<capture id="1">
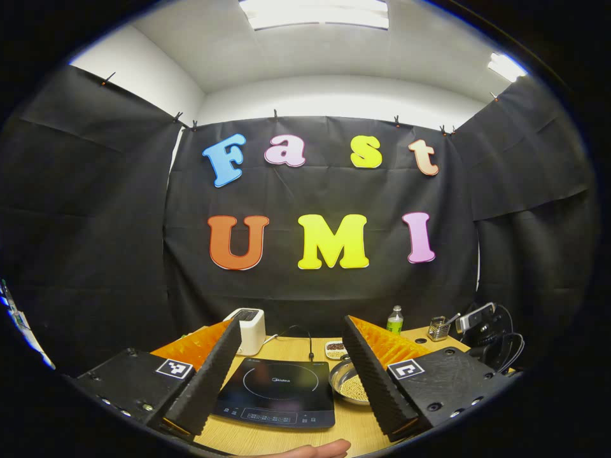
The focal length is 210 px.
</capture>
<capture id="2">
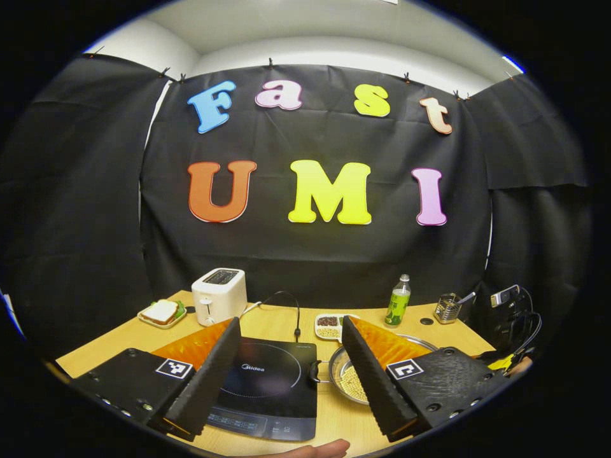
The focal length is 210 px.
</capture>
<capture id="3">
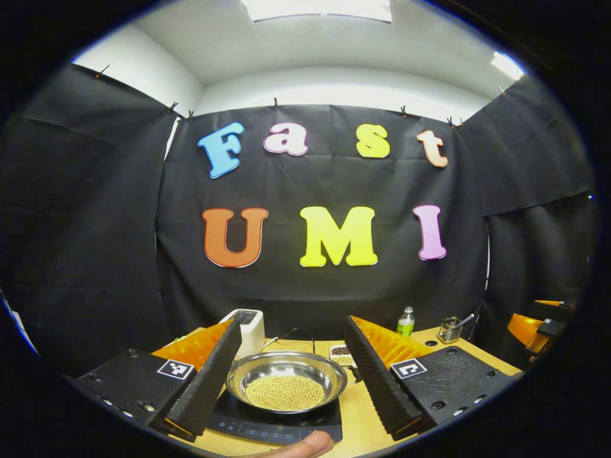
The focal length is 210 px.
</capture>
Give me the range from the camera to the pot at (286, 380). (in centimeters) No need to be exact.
37
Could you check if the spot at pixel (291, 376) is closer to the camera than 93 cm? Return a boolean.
true
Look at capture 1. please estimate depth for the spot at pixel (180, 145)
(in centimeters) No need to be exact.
97
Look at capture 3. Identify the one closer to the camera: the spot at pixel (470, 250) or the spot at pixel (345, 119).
spot at pixel (470, 250)
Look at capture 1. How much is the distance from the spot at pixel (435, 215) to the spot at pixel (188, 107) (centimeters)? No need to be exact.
221
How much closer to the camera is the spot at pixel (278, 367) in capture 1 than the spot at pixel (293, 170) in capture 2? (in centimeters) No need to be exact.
33
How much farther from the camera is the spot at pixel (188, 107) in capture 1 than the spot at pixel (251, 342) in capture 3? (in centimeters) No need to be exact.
85
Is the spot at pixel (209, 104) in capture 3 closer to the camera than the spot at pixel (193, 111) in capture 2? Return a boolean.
false
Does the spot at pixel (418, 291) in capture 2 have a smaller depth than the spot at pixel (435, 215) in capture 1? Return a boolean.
true
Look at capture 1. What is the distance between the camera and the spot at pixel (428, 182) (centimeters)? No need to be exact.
98
